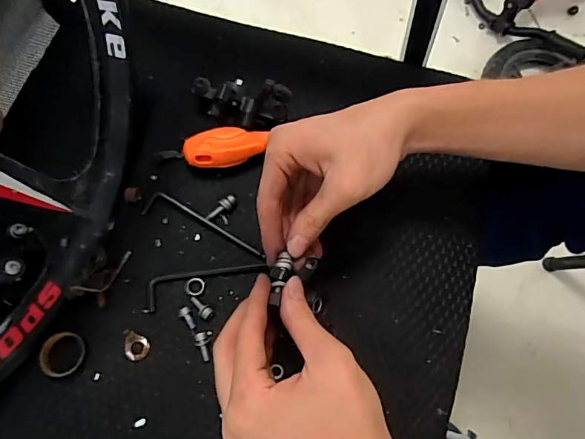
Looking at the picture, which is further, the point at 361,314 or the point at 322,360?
the point at 361,314

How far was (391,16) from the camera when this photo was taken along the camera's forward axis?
1014 millimetres

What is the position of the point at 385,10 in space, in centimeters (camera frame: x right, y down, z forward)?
(21.7, -48.8, 101.7)

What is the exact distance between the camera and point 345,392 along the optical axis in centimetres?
23.4

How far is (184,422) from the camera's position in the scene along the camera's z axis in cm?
31.7

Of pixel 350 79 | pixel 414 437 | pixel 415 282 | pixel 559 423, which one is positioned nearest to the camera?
pixel 414 437

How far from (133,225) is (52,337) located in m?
0.104

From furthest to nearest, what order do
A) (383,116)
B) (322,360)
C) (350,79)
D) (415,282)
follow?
(350,79)
(415,282)
(383,116)
(322,360)

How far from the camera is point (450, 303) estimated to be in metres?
0.355

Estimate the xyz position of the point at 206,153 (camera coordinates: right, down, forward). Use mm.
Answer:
(-71, -54, 360)

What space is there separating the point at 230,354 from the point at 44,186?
7.36 inches

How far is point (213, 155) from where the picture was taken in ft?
1.186

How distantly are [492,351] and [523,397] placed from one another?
0.286ft

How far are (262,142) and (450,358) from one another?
23.1 centimetres

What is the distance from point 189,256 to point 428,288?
0.652ft

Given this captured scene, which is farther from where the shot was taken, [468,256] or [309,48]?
[309,48]

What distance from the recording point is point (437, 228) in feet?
1.218

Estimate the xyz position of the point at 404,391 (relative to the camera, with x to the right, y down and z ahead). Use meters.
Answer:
(0.085, 0.131, 0.332)

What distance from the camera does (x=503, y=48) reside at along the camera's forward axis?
96.0cm

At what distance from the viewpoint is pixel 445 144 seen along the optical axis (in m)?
0.299

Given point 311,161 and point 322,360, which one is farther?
point 311,161

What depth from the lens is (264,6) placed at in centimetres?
99.4

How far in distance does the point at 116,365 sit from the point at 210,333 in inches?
2.90
